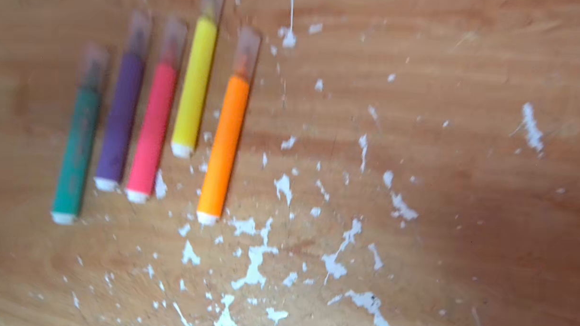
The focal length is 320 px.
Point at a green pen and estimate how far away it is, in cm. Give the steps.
Location: (76, 149)
Edge pixels: (62, 224), (99, 49)
Size in pixels = sqrt((99 - 62)^2 + (224 - 49)^2) = 179 px
Physical size: about 13.7 cm
Depth = focal length * physical size / size in pixels = 320 * 13.7 / 179 = 24.5 cm
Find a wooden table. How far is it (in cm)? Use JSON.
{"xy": [569, 263], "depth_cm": 17.9}
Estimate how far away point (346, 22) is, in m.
0.233
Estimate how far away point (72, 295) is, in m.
0.237
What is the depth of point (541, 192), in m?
0.188
